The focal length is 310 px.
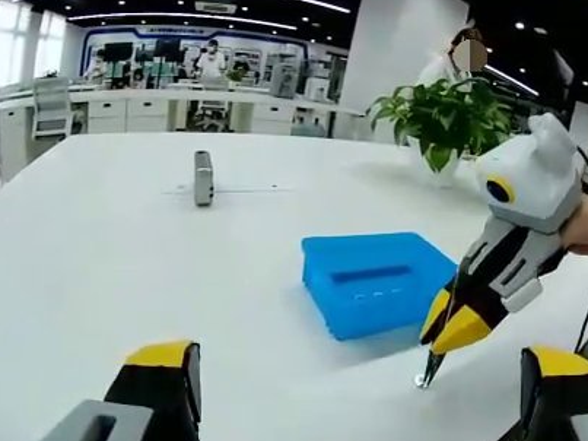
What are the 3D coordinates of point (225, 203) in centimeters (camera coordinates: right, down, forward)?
(-12.4, -2.8, 54.3)

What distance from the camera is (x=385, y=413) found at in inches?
8.02

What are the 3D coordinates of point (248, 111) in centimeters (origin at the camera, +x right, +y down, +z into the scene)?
(-46.4, -101.6, 280.0)

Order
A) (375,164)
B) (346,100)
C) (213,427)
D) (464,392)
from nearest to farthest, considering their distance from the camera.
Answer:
(213,427) < (464,392) < (375,164) < (346,100)

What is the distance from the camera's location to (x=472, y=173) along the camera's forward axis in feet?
3.469

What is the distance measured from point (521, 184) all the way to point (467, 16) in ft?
11.935

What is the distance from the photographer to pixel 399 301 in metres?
0.272

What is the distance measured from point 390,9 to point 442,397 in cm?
338.3

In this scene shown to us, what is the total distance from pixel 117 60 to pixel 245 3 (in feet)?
7.937

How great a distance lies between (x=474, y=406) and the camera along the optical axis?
0.199 meters

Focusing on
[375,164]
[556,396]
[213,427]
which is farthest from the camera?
[375,164]

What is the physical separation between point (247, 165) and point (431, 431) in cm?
69.0

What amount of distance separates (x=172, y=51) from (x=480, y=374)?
5672 millimetres

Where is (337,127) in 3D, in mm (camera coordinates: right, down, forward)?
(511, -1124, 3596)

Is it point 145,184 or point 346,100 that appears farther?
point 346,100

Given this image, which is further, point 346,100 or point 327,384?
point 346,100

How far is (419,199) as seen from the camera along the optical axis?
688mm

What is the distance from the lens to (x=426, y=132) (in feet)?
2.307

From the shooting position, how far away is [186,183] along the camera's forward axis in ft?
2.005

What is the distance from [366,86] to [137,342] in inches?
129.65

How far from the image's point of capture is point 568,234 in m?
0.158

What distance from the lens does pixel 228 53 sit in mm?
4815

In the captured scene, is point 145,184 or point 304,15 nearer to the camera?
point 145,184
